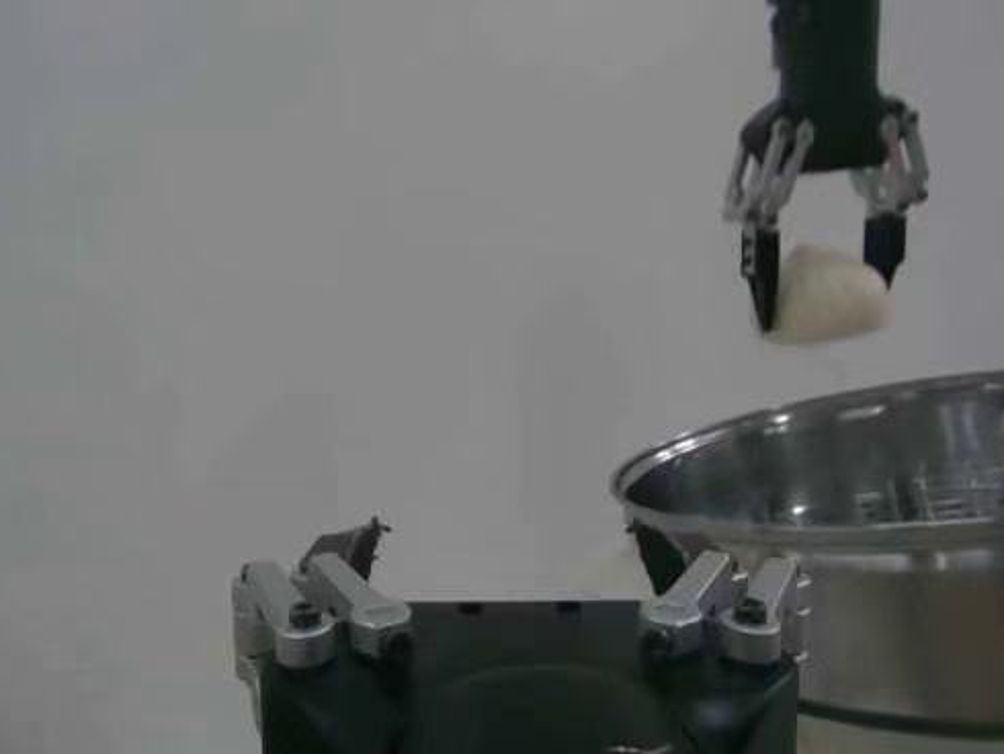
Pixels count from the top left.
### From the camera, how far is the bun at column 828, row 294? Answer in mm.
381 millimeters.

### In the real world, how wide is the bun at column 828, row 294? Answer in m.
0.064 meters.

